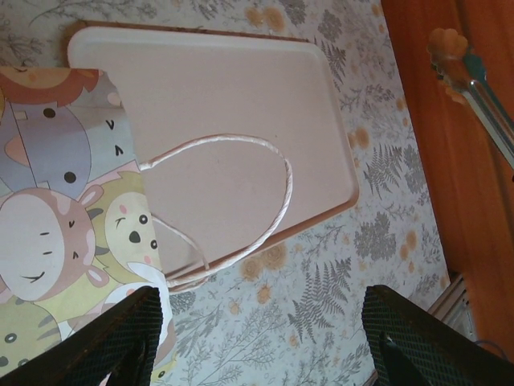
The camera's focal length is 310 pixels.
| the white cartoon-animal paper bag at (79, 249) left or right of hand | left |
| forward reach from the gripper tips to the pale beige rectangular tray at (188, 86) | 30.7 cm |
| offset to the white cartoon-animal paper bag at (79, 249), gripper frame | left 9.5 cm / down 2.7 cm / forward 6.0 cm |
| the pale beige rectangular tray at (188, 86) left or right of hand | left |
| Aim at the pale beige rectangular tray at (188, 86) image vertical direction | up |
